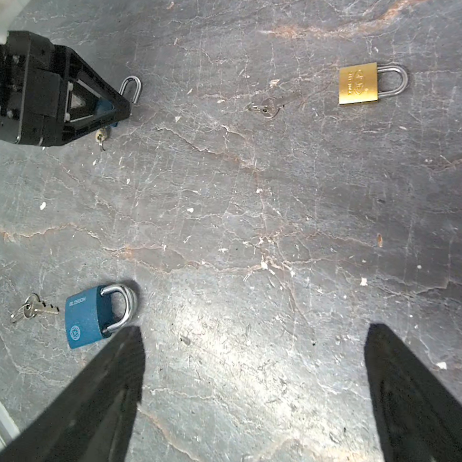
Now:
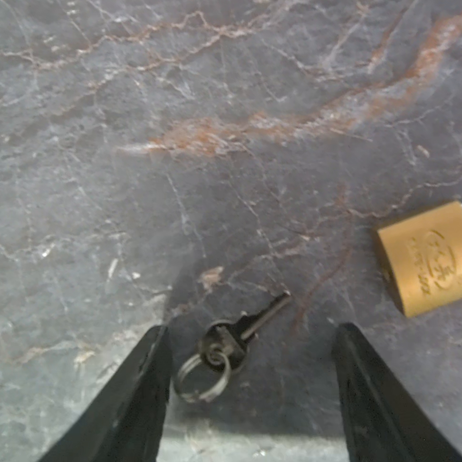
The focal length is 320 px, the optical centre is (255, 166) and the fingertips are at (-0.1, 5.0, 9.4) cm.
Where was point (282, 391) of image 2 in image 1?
[285, 132]
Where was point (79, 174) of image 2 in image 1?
[242, 37]
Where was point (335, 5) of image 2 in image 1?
out of view
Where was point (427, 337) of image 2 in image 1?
[351, 126]
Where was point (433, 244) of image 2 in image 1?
[358, 76]
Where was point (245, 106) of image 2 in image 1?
[308, 22]
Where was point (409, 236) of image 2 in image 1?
[349, 72]
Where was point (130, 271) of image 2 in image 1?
[246, 74]
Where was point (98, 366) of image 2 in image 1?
[224, 105]
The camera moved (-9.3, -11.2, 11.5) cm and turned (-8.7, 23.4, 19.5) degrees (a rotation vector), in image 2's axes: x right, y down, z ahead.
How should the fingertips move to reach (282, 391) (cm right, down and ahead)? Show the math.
In image 1: (285, 132)
Lens distortion: small
Without the rotation = (285, 132) rotated by (8.7, -23.4, -19.5) degrees = (128, 93)
Parallax in y = 93 - 391 = -298 px
Pixels from centre = 93 - 166 = -73 px
Depth = (focal length * move down - pixels from centre * move ahead) / parallax = (320 * (-11.2) - (-73) * 11.5) / (-298) = (-3584 - (-839.5)) / (-298) = -2744.5 / (-298) = 9.2 cm
Right of the camera: about 0.8 cm
Down from the camera: about 6.1 cm
Offset = (right, down, depth) - fingertips = (0.8, 6.1, 9.2) - (-0.1, 5.0, 9.4) = (0.9, 1.1, -0.2) cm
Between the fingers? yes
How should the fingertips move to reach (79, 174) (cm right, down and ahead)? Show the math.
In image 1: (242, 37)
Lens distortion: small, but non-square pixels can throw off triangulation
Depth by eye: about 10.1 cm
Right of the camera = (x - centre x) * depth / focal length = (79 - 255) * 10.1 / 320 = -5.6 cm
Down from the camera = (y - centre y) * depth / focal length = (174 - 166) * 10.1 / 320 = 0.3 cm
Offset = (right, down, depth) - fingertips = (-5.6, 0.3, 10.1) - (-0.1, 5.0, 9.4) = (-5.5, -4.7, 0.7) cm
Between the fingers? no
